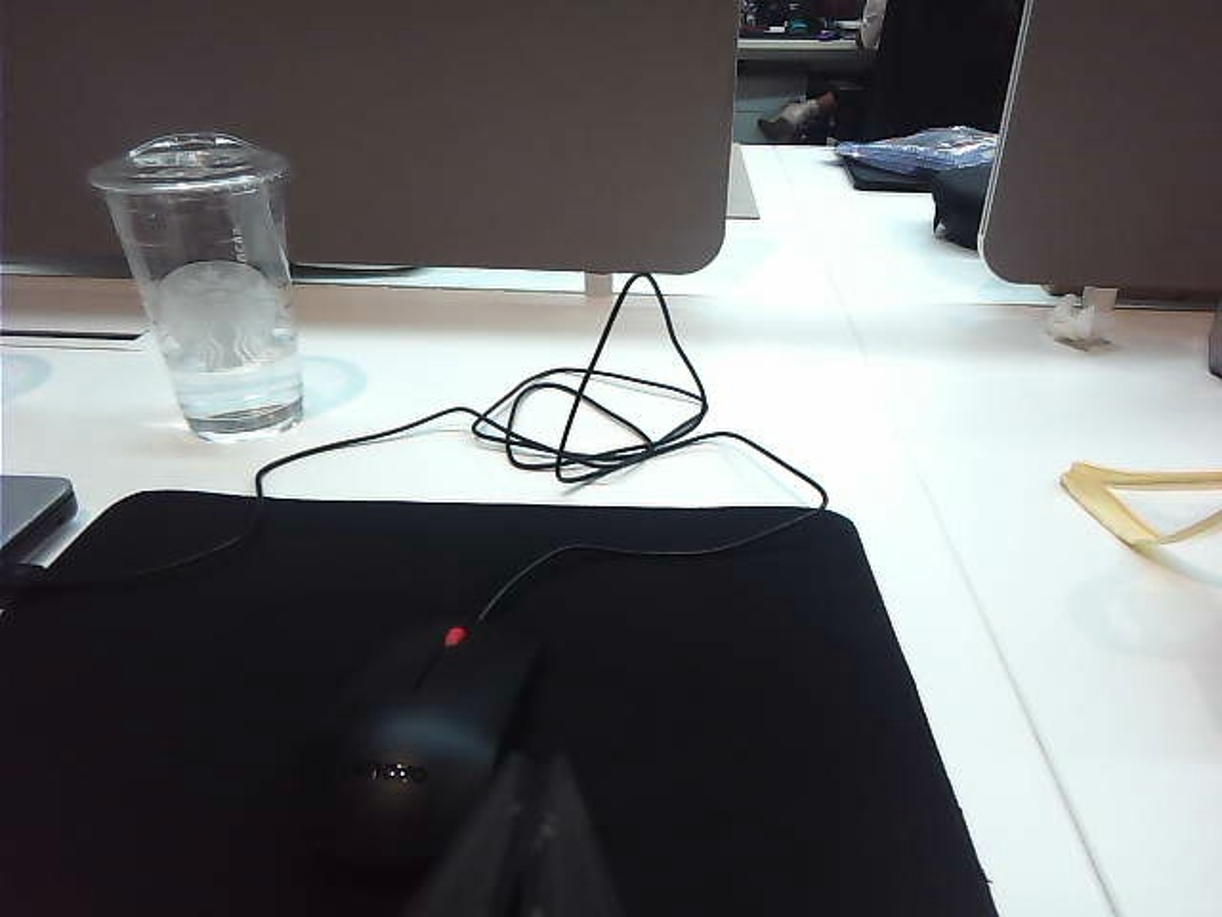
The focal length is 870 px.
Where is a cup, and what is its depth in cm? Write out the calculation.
Location: (193, 199)
Edges: (174, 137), (289, 426)
Size in the image = √((289 − 174)² + (426 − 137)²) = 311 px
Real size ≈ 16.4 cm
Depth = focal length × real size / size in the image = 870 × 16.4 / 311 = 45.9 cm
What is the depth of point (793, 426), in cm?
52.0
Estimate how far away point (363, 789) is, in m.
0.25
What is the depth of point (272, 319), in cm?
47.1
